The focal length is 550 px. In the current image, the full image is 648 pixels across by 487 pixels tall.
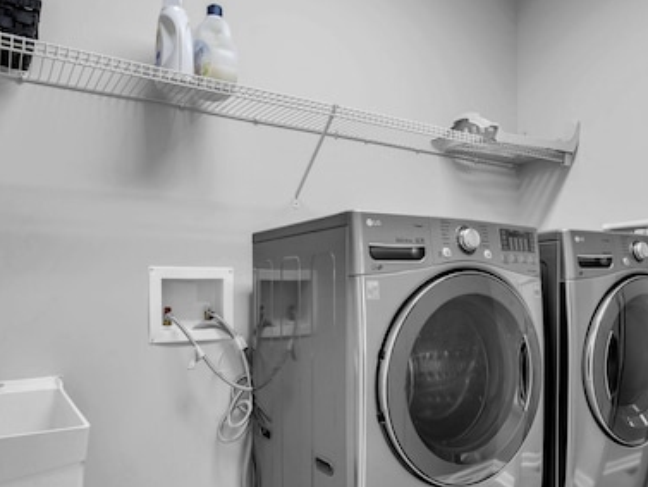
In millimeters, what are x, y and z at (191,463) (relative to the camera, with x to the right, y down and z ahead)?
(-459, 772, 1891)

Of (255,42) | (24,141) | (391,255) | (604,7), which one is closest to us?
(391,255)

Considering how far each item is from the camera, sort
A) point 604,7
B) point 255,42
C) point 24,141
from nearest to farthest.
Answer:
point 24,141 → point 255,42 → point 604,7

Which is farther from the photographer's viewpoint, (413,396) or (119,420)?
(119,420)

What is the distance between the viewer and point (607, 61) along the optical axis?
2484 millimetres

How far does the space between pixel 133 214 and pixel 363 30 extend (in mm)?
1272

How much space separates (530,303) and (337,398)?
2.24 ft

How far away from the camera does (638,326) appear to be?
1.93 metres

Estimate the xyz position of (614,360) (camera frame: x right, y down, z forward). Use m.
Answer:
(1.04, 0.42, 1.87)

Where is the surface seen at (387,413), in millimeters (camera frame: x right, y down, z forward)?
(167, 444, 1388)

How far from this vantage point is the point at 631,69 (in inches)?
93.7

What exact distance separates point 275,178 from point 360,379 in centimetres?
100

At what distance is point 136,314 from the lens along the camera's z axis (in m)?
1.84

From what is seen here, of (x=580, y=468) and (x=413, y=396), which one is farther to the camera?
(x=580, y=468)

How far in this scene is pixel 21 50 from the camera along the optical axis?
1.44 m

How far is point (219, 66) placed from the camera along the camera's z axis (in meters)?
1.73

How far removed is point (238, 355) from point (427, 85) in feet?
5.01

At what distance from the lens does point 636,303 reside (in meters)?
1.92

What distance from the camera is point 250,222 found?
2.07 metres

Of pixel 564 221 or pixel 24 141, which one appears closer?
pixel 24 141

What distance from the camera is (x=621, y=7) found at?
8.03 ft

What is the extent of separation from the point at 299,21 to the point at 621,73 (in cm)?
143

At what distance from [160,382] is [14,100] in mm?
977
